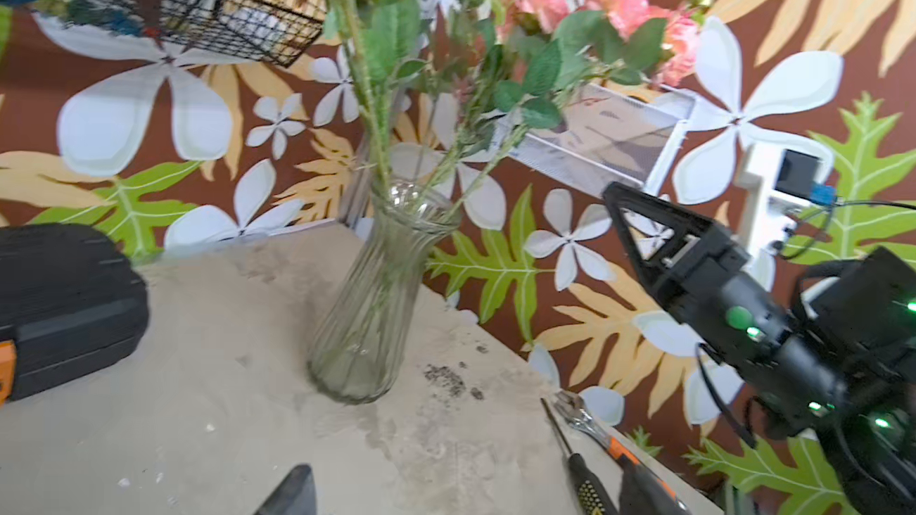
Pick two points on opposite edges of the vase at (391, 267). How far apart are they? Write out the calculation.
Physical span ≈ 22.6 cm
Edge pixels: (338, 400), (423, 188)
Span in the image = √((423 − 338)² + (400 − 188)²) = 228 px
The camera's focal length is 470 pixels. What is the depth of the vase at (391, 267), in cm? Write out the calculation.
Depth = focal length × physical span / span in the image = 470 × 22.6 / 228 = 46.6 cm
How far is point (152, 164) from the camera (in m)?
0.54
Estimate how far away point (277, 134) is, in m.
0.68
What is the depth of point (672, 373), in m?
0.68
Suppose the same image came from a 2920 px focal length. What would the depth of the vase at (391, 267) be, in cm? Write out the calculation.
Depth = focal length × physical span / span in the image = 2920 × 22.6 / 228 = 289.4 cm
